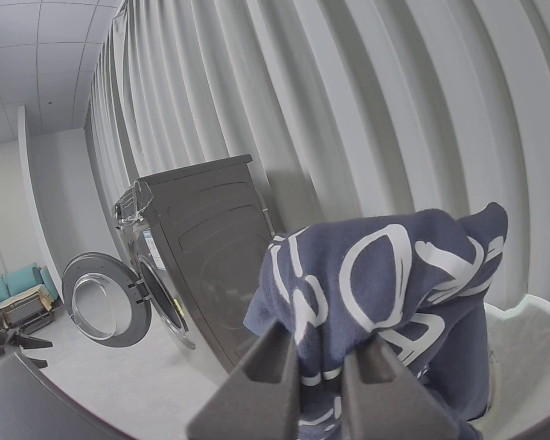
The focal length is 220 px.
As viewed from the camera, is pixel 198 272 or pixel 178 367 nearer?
pixel 198 272

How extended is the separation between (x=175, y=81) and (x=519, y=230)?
183.5cm

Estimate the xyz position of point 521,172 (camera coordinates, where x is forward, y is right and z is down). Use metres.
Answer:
(0.400, 0.728, -0.111)

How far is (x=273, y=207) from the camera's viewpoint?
98.1 cm

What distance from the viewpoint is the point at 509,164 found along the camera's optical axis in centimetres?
40.2

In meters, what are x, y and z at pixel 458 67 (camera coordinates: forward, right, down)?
(0.397, 0.511, -0.423)

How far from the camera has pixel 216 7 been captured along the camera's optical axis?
0.781m

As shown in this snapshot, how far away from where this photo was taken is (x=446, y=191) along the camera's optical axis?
545 mm

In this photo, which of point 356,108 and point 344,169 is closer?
point 356,108

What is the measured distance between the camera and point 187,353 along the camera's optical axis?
2.980ft

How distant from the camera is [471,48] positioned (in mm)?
336

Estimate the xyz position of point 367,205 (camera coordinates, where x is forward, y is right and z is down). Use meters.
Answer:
(0.790, 0.346, -0.047)

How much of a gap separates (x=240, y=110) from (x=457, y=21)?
0.935 metres

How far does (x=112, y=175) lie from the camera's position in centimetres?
222.3

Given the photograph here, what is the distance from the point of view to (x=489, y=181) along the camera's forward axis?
1.514 ft

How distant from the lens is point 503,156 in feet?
1.318

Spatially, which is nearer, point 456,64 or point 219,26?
point 456,64

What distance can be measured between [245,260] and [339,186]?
43.2 cm

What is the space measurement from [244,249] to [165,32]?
1.522 metres

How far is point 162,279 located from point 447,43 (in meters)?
1.081

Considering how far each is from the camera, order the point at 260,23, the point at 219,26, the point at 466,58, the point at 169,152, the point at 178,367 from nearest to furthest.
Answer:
the point at 466,58 < the point at 260,23 < the point at 219,26 < the point at 178,367 < the point at 169,152

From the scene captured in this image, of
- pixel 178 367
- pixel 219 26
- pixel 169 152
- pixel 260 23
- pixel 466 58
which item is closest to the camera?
pixel 466 58

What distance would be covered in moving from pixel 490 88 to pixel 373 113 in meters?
0.369
